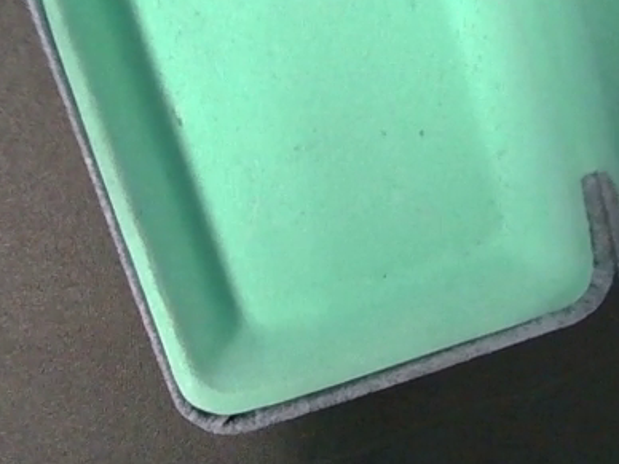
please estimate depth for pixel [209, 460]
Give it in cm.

12.1

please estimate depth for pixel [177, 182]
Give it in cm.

10.6

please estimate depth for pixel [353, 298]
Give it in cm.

11.3

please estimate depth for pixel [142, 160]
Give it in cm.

10.3

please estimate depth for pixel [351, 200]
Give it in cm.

11.1

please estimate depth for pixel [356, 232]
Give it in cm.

11.2

